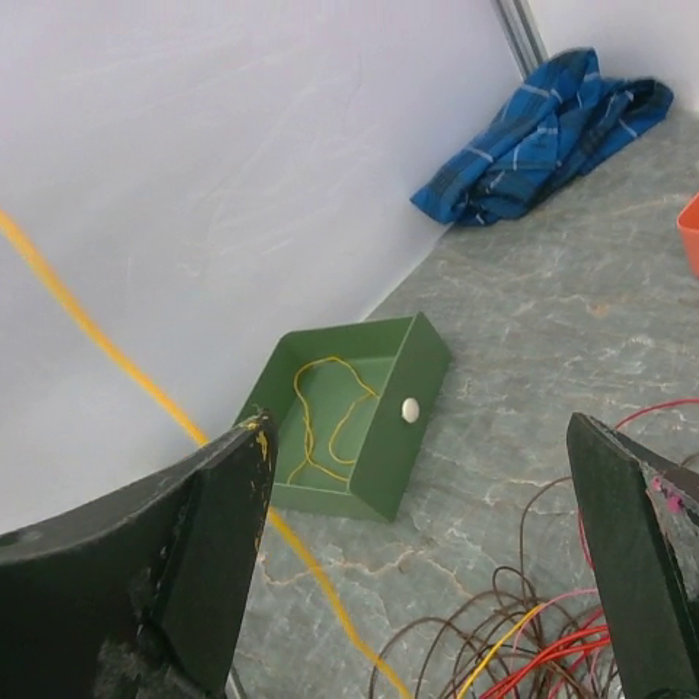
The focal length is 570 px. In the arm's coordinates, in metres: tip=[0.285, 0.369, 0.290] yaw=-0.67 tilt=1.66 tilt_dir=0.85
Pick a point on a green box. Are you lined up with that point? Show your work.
Green box: at (405, 357)
Spot straight below the gripper: (654, 698)
Offset right in the picture ~ -0.128 m
Offset up in the picture ~ 0.271 m
Picture right, in the arm's axes = (cos(yaw), sin(yaw)) = (cos(-0.67), sin(-0.67)) = (0.784, -0.621)
Picture up, in the arm's axes = (-sin(yaw), cos(yaw)) = (0.621, 0.784)
Move = offset right * picture right + offset up * picture up = -0.128 * (0.784, -0.621) + 0.271 * (0.621, 0.784) = (0.068, 0.292) m
Target = tip + move = (0.285, 0.369) + (0.068, 0.292) = (0.353, 0.661) m
Length of the move = sqrt(0.068**2 + 0.292**2) = 0.300 m
Lined up (within 0.02 m)? 0.300 >= 0.02, so no
